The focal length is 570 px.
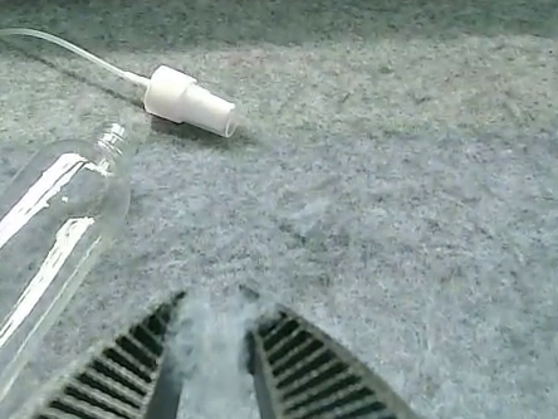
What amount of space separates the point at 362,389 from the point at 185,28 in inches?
10.50

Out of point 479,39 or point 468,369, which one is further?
point 479,39

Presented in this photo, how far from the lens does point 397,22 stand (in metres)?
0.343

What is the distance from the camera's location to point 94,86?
282 millimetres

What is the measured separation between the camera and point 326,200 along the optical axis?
25.2cm

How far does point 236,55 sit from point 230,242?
0.404 feet

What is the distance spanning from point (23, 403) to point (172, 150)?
12.6 cm

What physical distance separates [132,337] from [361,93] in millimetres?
217

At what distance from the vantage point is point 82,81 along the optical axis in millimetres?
284

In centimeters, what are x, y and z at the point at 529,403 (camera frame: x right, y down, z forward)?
(8.7, 6.7, 20.6)

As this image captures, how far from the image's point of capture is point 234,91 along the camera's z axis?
29.1cm

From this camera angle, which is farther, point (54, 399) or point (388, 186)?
point (388, 186)

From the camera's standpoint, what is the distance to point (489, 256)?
0.243m

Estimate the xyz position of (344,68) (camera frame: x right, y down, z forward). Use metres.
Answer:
(0.035, -0.076, 0.310)

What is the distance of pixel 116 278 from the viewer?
21.6 cm

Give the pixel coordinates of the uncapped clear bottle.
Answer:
[18,264]

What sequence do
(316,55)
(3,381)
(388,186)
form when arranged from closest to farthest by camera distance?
(3,381)
(388,186)
(316,55)

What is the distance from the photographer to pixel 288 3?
0.344 meters
